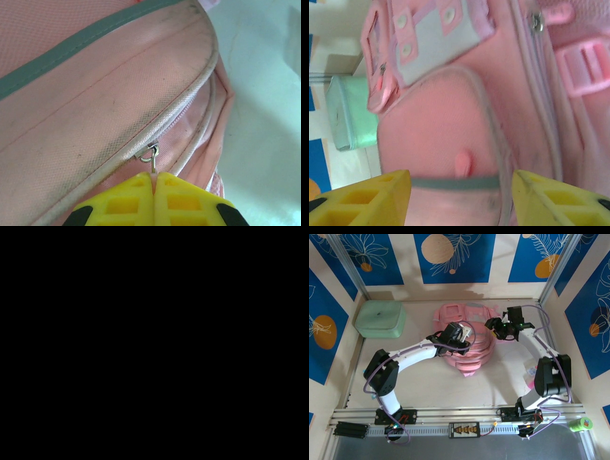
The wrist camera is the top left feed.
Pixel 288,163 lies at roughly 27.5 centimetres from the camera.
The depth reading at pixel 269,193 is 25.3 centimetres.
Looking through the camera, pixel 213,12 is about 30.2 centimetres away.
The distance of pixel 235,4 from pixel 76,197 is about 36.2 centimetres.
